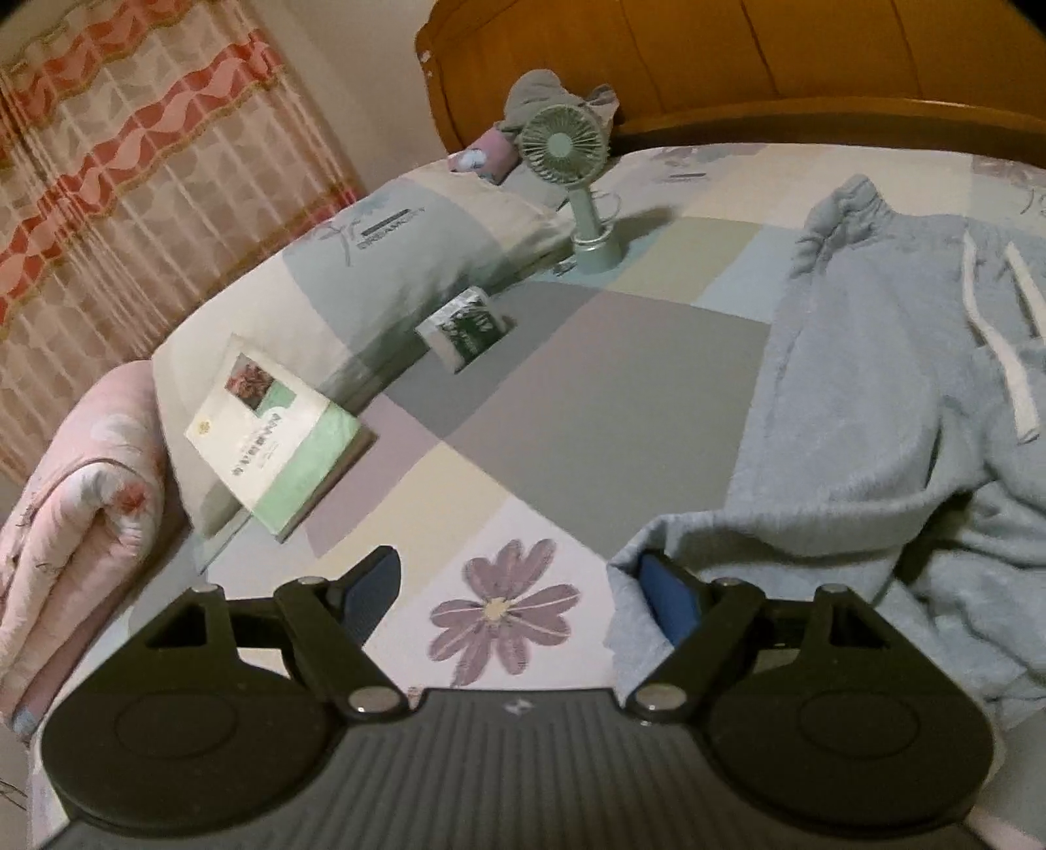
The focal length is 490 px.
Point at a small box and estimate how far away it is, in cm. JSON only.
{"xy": [463, 326], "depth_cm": 52.3}
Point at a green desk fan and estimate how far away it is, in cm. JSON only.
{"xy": [569, 163], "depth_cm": 49.5}
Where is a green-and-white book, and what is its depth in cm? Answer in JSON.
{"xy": [274, 432], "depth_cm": 53.2}
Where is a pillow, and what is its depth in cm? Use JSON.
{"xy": [393, 262], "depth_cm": 59.2}
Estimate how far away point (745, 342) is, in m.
0.36
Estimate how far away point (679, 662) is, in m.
0.07
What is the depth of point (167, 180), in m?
1.48
